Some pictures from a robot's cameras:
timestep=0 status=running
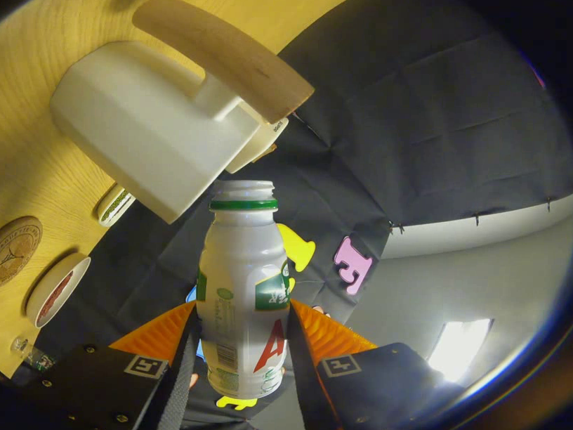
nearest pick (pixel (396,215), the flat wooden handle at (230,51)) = the flat wooden handle at (230,51)
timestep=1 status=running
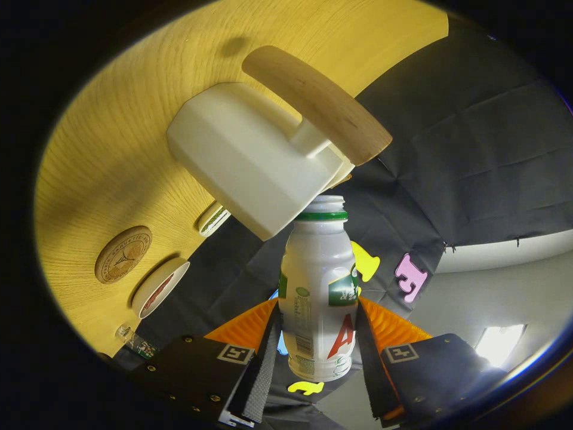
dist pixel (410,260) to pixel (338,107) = 147.5 cm
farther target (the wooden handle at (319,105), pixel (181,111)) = pixel (181,111)
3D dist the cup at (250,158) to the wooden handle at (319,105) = 4.9 cm
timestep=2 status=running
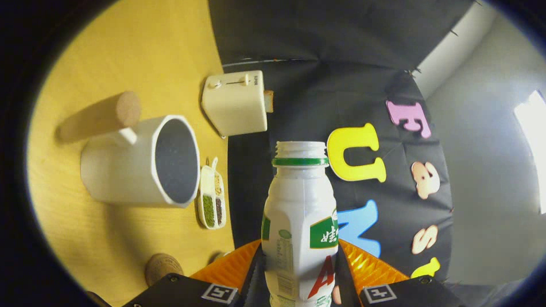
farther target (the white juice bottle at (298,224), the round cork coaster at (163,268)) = the round cork coaster
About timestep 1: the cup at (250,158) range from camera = 10.4 cm
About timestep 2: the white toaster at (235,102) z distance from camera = 51.6 cm
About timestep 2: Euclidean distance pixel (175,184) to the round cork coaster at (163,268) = 18.0 cm
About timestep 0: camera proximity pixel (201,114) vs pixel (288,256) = pixel (201,114)
